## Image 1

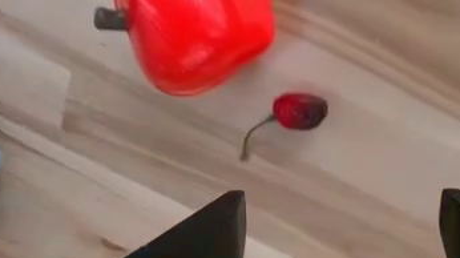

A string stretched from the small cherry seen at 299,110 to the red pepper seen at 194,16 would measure 58mm.
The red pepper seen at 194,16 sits 155mm from the camera.
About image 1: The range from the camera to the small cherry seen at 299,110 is 182mm.
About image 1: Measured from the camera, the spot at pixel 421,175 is 190mm away.
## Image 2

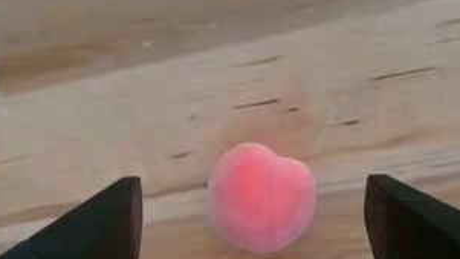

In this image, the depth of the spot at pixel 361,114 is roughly 161mm.
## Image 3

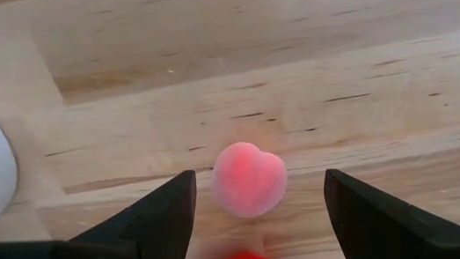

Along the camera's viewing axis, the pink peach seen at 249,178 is 128mm out.
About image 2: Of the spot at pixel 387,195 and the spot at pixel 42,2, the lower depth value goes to the spot at pixel 387,195.
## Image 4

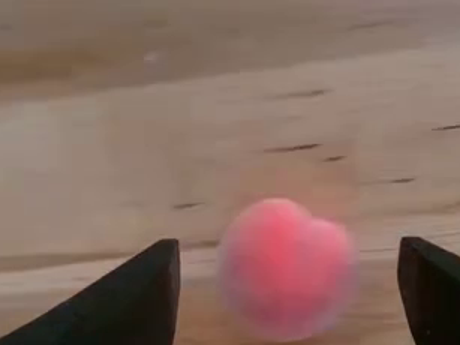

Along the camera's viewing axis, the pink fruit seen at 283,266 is 128mm out.
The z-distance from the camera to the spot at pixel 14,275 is 139mm.
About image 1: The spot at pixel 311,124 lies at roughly 185mm from the camera.
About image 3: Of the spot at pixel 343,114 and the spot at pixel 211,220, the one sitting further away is the spot at pixel 211,220.
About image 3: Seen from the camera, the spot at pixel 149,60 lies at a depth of 122mm.
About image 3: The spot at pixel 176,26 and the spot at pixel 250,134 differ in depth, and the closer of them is the spot at pixel 176,26.
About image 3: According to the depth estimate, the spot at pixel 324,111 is 132mm from the camera.
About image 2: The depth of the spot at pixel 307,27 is 150mm.
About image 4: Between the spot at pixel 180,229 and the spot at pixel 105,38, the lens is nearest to the spot at pixel 105,38.
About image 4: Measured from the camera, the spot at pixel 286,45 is 109mm away.
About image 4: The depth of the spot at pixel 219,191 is 126mm.
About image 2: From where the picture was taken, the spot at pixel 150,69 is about 156mm away.
